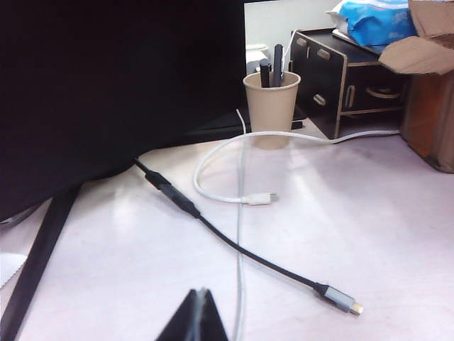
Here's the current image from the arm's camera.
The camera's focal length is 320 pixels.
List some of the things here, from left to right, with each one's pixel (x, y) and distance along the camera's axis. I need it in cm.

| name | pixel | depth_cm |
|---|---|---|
| black computer monitor | [87, 89] | 29.7 |
| black pen | [265, 67] | 38.2 |
| brown paper cup | [271, 109] | 41.9 |
| black pen | [278, 71] | 44.4 |
| black usb-c cable | [344, 302] | 24.1 |
| black wooden drawer organizer | [344, 89] | 42.0 |
| blue wipes package | [369, 22] | 42.1 |
| cardboard box | [428, 126] | 40.1 |

